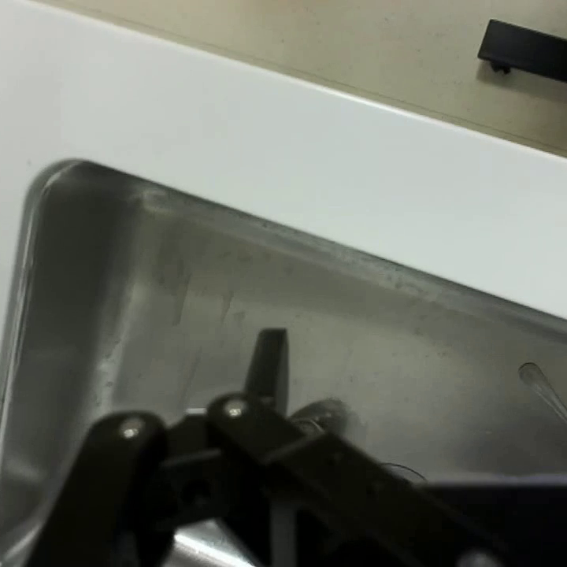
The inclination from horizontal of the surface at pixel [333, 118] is 0 degrees.
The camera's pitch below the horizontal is 70 degrees.
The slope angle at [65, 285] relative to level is 87 degrees.
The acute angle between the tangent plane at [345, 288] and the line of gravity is 89 degrees.
